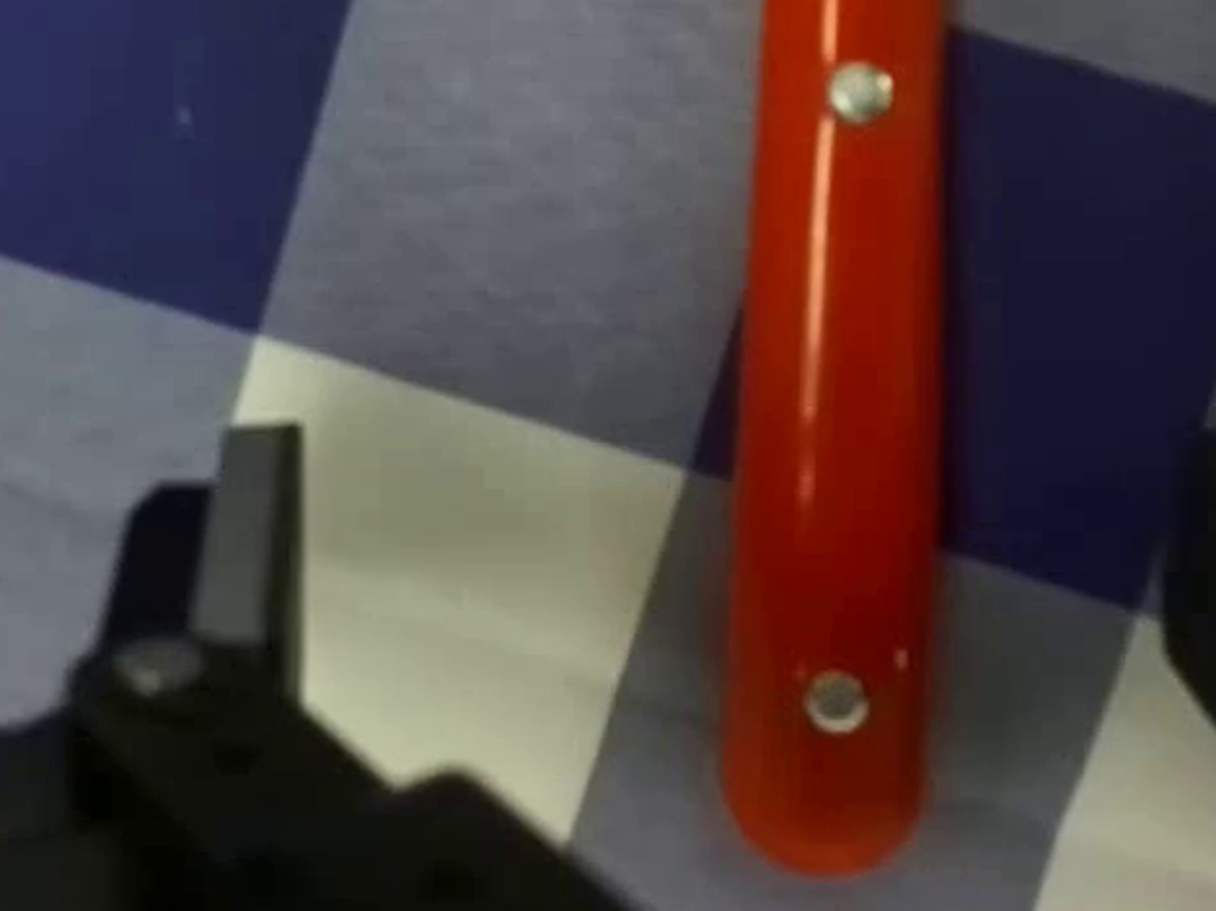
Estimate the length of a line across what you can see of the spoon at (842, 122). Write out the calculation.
Physical size ≈ 1.5 cm
Endpoints: (754, 119), (945, 127)
Size in pixels = √((945 - 754)² + (127 - 119)²) = 191 px
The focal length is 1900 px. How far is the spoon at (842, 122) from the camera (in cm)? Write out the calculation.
Distance from the camera = focal length · physical size / size in pixels = 1900 · 1.5 / 191 = 14.9 cm
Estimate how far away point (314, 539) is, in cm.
17.5
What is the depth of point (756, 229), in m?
0.16
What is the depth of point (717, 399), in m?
0.17
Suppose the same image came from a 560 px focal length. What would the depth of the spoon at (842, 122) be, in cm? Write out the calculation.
Distance from the camera = focal length · physical size / size in pixels = 560 · 1.5 / 191 = 4.4 cm
